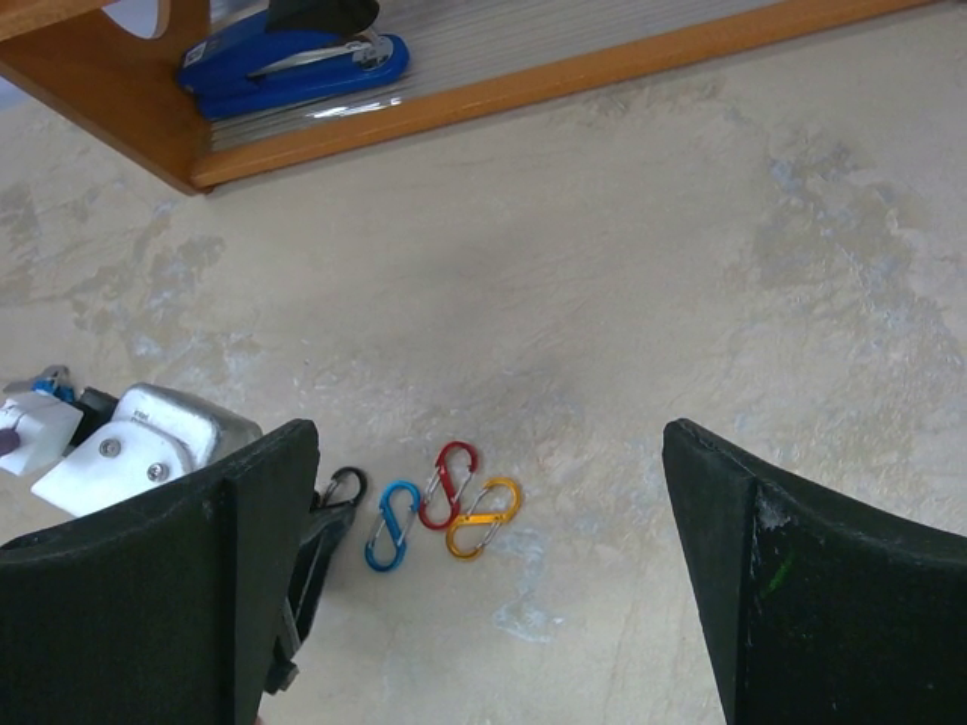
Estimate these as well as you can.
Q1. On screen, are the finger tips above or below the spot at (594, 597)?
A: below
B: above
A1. B

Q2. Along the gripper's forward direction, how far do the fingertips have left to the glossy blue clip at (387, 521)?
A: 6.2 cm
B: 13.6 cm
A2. A

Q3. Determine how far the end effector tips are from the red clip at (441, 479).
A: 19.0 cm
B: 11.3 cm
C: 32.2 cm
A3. A

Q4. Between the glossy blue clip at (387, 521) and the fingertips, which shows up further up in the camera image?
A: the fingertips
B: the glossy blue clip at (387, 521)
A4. A

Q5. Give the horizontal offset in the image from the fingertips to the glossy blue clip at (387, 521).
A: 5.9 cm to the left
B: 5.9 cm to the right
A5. A

